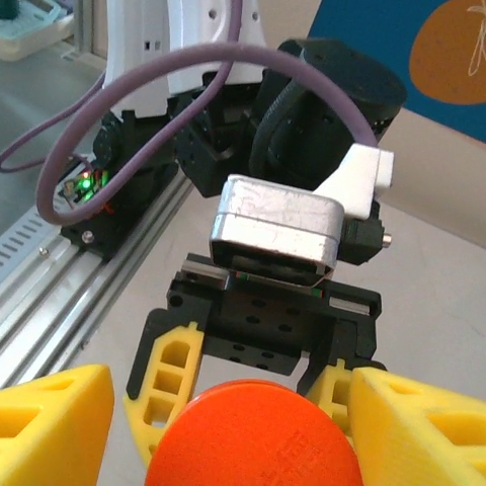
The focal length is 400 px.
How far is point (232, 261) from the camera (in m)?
0.146
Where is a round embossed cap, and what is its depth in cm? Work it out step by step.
Pixel: (251, 432)
Opposite edges: (165, 432), (341, 432)
Size in the image = 341 - 165 = 176 px
Physical size ≈ 4.0 cm
Depth = focal length * physical size / size in the image = 400 * 4.0 / 176 = 9.1 cm
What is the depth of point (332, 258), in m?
0.124
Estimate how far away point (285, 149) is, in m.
0.212
